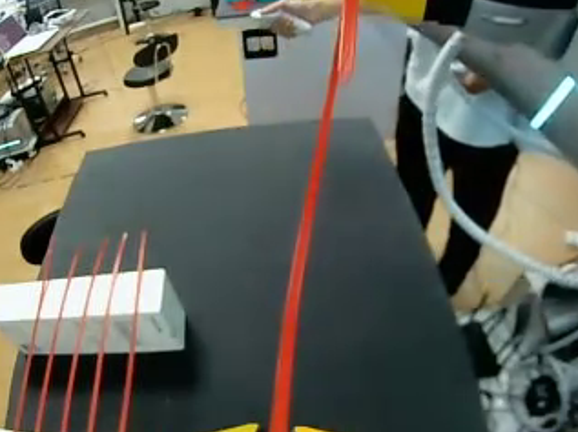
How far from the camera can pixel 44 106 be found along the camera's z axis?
7.598ft

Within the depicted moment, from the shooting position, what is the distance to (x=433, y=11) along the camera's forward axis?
0.471ft

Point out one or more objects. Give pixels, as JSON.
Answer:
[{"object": "thin red tape", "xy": [314, 177]}]

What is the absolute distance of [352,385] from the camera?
0.459 metres

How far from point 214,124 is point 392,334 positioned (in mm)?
2095

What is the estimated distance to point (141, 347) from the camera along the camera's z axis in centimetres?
47.9

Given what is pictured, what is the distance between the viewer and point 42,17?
3659 mm

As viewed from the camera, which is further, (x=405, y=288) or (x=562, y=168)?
(x=562, y=168)

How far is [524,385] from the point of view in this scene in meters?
0.987

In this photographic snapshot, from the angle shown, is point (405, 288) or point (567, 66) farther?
point (405, 288)

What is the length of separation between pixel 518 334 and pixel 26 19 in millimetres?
5769

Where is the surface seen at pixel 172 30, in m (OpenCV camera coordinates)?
(-1.280, -2.122, 3.852)

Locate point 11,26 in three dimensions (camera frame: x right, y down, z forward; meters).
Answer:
(-1.784, -1.321, 1.828)

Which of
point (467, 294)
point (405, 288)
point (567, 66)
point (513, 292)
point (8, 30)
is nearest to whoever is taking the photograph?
point (567, 66)

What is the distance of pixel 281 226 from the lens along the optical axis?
0.654m

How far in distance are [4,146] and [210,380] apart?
101.65 inches

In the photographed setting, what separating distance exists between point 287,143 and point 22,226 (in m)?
1.838

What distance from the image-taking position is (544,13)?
5.28 inches
